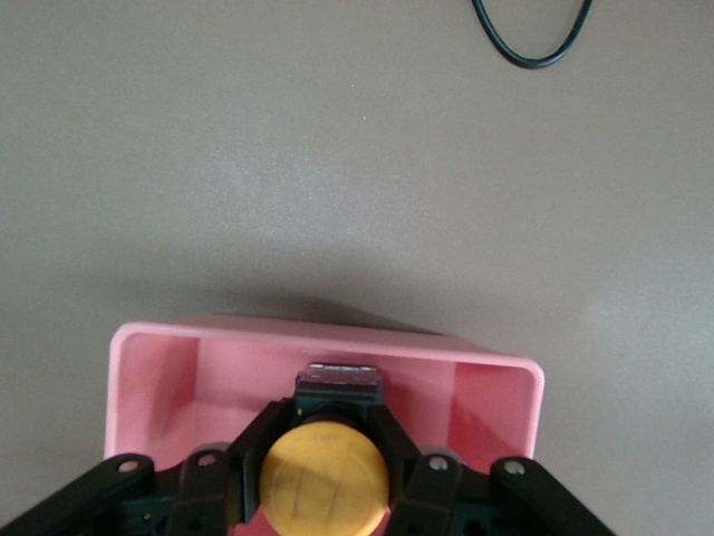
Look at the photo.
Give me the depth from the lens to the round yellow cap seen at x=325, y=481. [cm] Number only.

12.5

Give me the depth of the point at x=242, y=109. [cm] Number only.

20.4

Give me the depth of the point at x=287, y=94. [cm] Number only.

20.5

